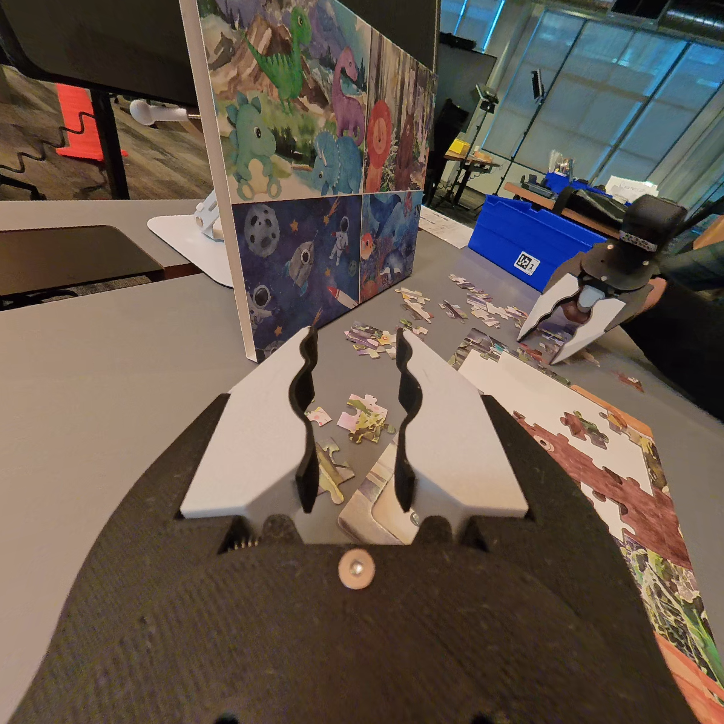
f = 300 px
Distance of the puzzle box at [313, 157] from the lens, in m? It's about 0.219 metres away.
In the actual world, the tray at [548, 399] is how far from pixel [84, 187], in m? ~2.600 metres
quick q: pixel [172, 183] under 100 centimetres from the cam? No
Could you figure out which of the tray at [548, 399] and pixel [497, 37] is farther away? Pixel [497, 37] is further away.
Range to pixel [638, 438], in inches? Close to 12.2 inches.
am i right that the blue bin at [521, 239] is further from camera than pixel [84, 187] No
